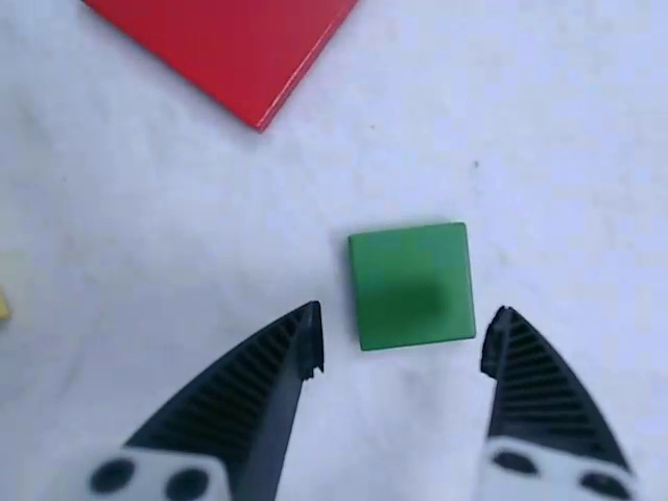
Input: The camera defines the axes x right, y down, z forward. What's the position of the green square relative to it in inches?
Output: [0.8, 0.4, 5.5]
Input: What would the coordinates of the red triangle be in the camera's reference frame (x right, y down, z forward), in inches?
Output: [-1.4, -2.3, 5.3]
